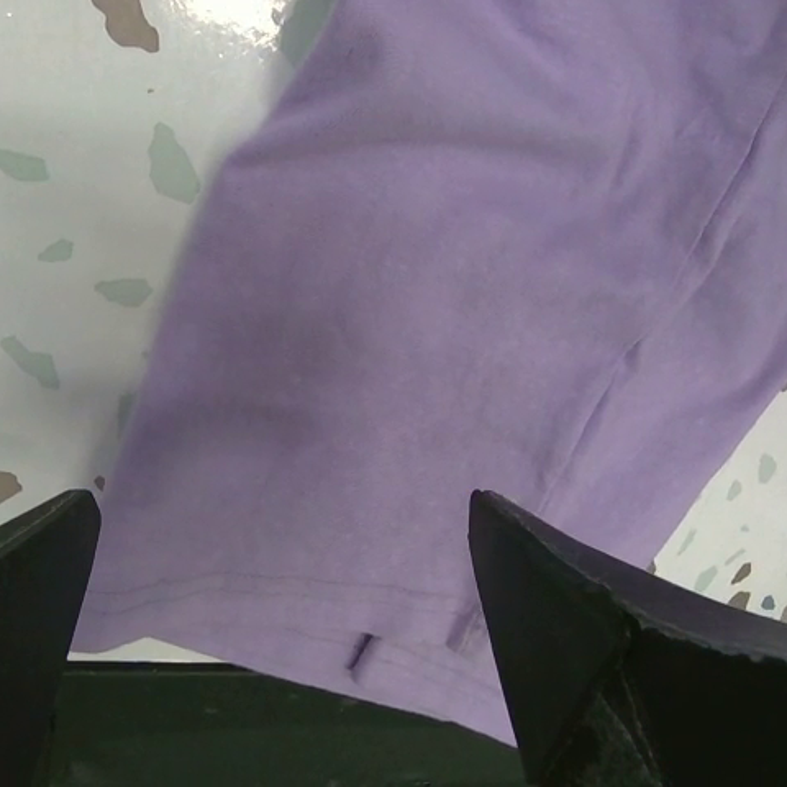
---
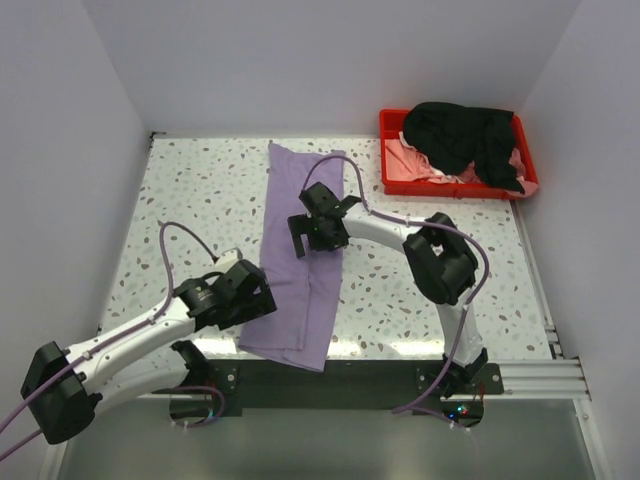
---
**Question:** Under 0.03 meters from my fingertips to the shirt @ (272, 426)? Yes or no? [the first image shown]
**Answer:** No.

